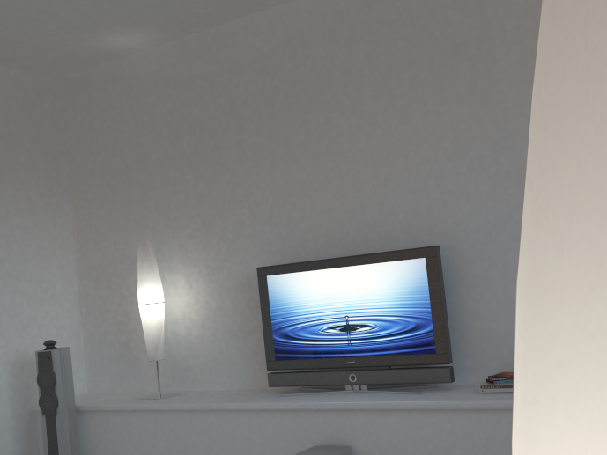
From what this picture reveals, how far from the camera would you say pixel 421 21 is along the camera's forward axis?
211 inches

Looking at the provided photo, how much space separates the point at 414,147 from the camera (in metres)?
5.36

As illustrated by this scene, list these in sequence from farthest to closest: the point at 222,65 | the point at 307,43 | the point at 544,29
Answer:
the point at 222,65
the point at 307,43
the point at 544,29

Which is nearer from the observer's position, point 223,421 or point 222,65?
point 223,421

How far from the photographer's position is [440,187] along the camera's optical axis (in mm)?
5260

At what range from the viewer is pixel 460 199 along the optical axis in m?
5.19

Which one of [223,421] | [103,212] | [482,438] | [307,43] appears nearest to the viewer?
[482,438]

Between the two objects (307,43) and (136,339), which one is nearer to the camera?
(307,43)

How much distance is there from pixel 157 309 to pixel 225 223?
2.80 ft

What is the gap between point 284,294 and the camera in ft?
18.2

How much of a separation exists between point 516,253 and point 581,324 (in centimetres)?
485

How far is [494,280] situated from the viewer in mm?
5075

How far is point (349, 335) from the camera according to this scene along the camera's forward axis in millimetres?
5295

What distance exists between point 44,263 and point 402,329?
127 inches

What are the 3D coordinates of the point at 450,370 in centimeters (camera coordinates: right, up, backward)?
(92, -90, -496)

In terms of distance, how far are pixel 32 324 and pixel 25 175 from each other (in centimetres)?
127

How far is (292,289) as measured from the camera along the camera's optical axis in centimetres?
551

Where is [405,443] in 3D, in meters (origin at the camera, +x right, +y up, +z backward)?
(0.61, -1.30, -4.70)

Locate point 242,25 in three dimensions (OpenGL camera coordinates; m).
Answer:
(-0.47, 1.56, -6.05)

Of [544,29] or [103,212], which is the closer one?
[544,29]

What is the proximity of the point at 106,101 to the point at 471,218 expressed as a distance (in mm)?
3378

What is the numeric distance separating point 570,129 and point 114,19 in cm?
583

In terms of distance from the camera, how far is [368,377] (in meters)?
5.22
